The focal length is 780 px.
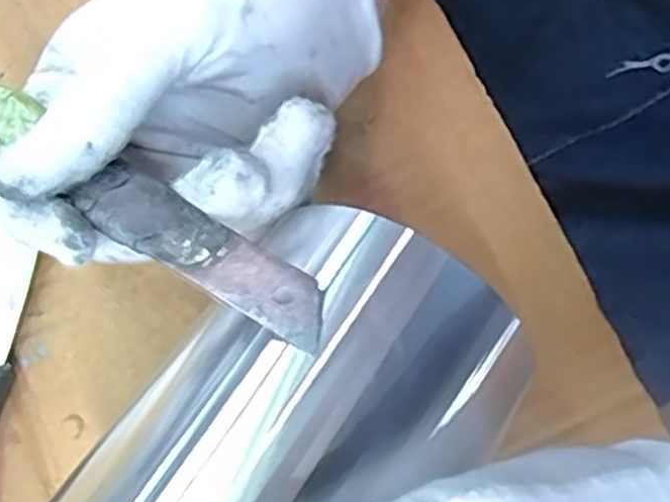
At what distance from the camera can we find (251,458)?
0.188 metres

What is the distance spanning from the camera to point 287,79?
0.230 meters

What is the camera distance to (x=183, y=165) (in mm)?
227

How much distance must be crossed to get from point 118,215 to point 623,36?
0.816ft

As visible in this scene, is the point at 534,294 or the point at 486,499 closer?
the point at 486,499

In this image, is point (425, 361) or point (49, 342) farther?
point (49, 342)

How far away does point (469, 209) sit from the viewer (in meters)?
0.293

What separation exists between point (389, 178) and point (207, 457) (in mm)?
141

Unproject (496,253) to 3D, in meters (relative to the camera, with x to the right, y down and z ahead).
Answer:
(0.058, 0.000, 0.290)

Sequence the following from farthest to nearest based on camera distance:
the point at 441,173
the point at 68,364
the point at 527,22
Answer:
the point at 527,22 → the point at 441,173 → the point at 68,364

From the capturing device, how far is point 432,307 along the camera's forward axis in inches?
8.38

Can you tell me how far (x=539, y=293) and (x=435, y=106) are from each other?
8.0 cm

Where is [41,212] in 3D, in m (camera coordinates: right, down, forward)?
(-0.073, -0.009, 0.186)

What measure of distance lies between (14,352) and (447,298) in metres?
0.151

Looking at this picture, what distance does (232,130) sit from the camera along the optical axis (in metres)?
0.241

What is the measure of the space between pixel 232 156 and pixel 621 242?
0.252 meters

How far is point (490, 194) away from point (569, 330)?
56 millimetres

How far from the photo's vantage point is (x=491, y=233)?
29.2 centimetres

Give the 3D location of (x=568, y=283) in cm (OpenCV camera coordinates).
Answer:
(8.4, 1.1, 29.4)

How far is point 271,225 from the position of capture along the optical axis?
21.8 cm

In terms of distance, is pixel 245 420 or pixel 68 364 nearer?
pixel 245 420

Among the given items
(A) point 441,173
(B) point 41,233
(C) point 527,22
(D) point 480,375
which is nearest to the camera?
(B) point 41,233

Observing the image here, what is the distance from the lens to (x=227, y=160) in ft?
0.642
